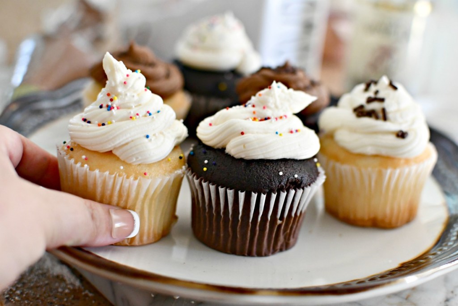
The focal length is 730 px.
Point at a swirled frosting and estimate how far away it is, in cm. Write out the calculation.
Pixel: (263, 127)
Edges: (197, 132), (314, 131)
Apparent span = √((314 − 197)² + (132 − 131)²) = 117 px
Real span ≈ 6.1 cm
Depth = focal length × real span / apparent span = 730 × 6.1 / 117 = 38.1 cm
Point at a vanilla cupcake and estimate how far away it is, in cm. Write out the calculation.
Pixel: (127, 152)
Edges: (105, 54), (149, 243)
Apparent span = √((149 − 105)² + (243 − 54)²) = 194 px
Real span ≈ 9.8 cm
Depth = focal length × real span / apparent span = 730 × 9.8 / 194 = 36.9 cm
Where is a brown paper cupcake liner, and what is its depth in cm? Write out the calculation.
Pixel: (248, 217)
Edges: (192, 216), (303, 217)
Apparent span = √((303 − 192)² + (217 − 216)²) = 111 px
Real span ≈ 5.7 cm
Depth = focal length × real span / apparent span = 730 × 5.7 / 111 = 37.5 cm
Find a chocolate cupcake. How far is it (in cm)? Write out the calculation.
Pixel: (253, 174)
Edges: (230, 252), (280, 83)
Apparent span = √((280 − 230)² + (252 − 83)²) = 176 px
Real span ≈ 9.1 cm
Depth = focal length × real span / apparent span = 730 × 9.1 / 176 = 37.7 cm
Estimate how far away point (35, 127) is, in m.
0.485
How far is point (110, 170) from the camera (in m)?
0.366
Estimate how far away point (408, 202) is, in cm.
42.6
